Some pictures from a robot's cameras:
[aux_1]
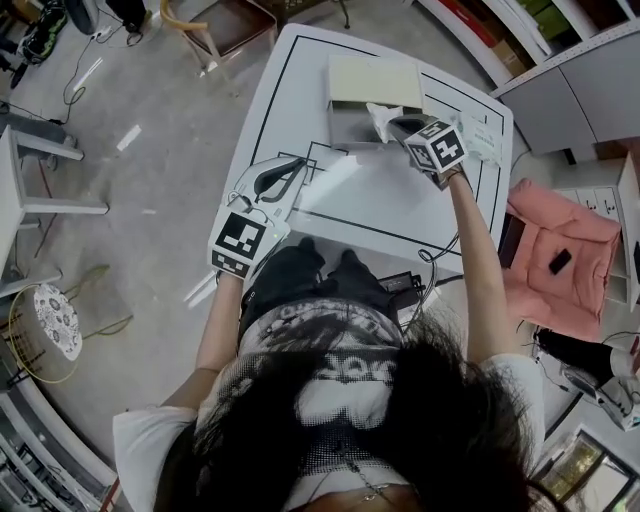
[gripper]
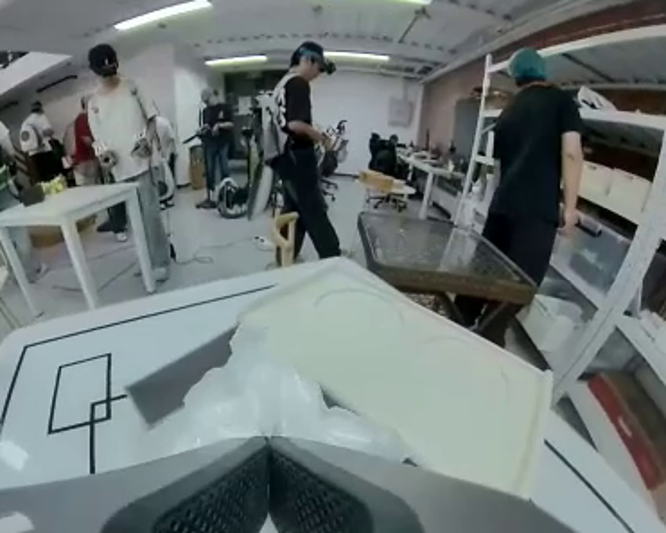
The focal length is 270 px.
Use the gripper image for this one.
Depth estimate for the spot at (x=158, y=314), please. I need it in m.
around 0.31 m
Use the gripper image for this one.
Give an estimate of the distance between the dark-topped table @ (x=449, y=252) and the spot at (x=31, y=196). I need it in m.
around 2.22 m
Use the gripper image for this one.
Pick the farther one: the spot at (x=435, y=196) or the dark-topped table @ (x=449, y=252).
the spot at (x=435, y=196)
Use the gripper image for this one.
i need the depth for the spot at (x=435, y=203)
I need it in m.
around 5.09 m
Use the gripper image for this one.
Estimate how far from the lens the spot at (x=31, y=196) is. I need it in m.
around 0.97 m
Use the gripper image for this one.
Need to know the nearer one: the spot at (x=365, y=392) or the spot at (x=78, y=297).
the spot at (x=365, y=392)
